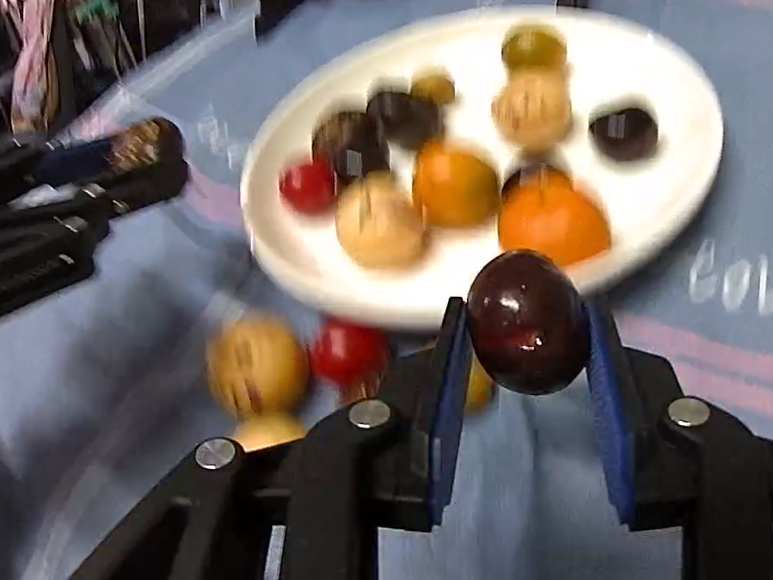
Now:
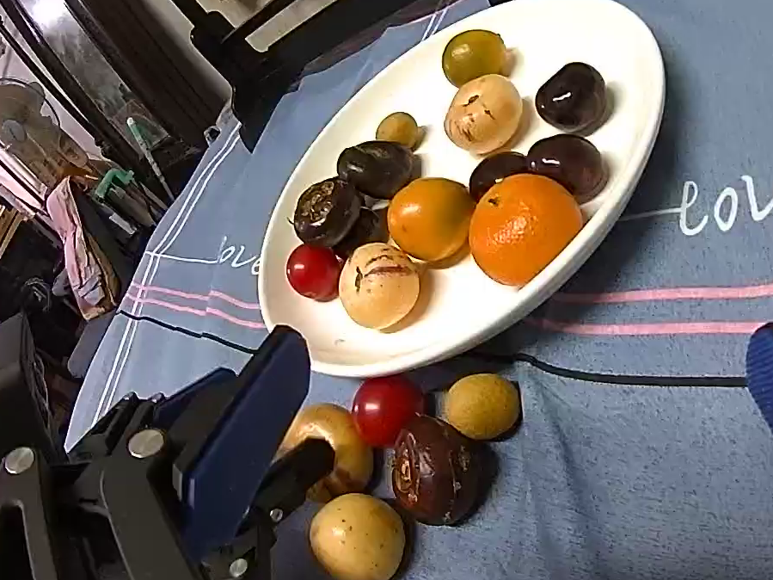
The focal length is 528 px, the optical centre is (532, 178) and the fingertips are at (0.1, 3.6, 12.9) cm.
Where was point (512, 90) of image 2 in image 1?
[567, 97]
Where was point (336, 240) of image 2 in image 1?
[355, 172]
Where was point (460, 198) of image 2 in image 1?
[487, 176]
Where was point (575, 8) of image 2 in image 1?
[648, 50]
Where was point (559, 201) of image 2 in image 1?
[590, 217]
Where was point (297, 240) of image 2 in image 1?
[303, 151]
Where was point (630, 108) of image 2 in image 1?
[679, 161]
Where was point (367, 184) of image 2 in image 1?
[389, 126]
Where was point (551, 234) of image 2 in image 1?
[576, 243]
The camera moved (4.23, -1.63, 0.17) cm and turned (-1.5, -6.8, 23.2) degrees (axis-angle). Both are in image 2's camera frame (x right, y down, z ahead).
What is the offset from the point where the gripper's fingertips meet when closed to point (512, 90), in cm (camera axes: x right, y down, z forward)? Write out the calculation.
Same point in image 1: (567, 97)
Lens distortion: small
Corrected for the turn = (567, 97) rotated by (1.5, 6.8, -23.2) degrees = (591, 62)
Parallax in x = 591 - 512 = 79 px
Pixels from centre = 591 - 532 = 59 px
Depth = (focal length * move right - pixels from centre * move ahead) / parallax = (528 * 4.23 - 59 * 0.17) / 79 = (2233.44 - 10.03) / 79 = 2223.41 / 79 = 28.1 cm
Right of the camera = (x - centre x) * depth / focal length = (512 - 532) * 28.1 / 528 = -1.1 cm
Down from the camera = (y - centre y) * depth / focal length = (90 - 178) * 28.1 / 528 = -4.7 cm
Offset = (right, down, depth) - fingertips = (-1.1, -4.7, 28.1) - (0.1, 3.6, 12.9) = (-1.2, -8.3, 15.2) cm
Is that point where the fingertips would close? no
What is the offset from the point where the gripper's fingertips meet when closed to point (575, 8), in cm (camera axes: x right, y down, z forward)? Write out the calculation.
Same point in image 1: (648, 50)
Lens distortion: small
Corrected for the turn = (648, 50) rotated by (1.5, 6.8, -23.2) degrees = (649, -18)
Parallax in x = 649 - 575 = 74 px
Pixels from centre = 649 - 532 = 117 px
Depth = (focal length * move right - pixels from centre * move ahead) / parallax = (528 * 4.23 - 117 * 0.17) / 74 = (2233.44 - 19.89) / 74 = 2213.55 / 74 = 29.9 cm
Right of the camera ~ 2.5 cm
Down from the camera ~ -10.0 cm
Offset = (right, down, depth) - fingertips = (2.5, -10.0, 29.9) - (0.1, 3.6, 12.9) = (2.4, -13.6, 17.0) cm
Is that point where the fingertips would close? no
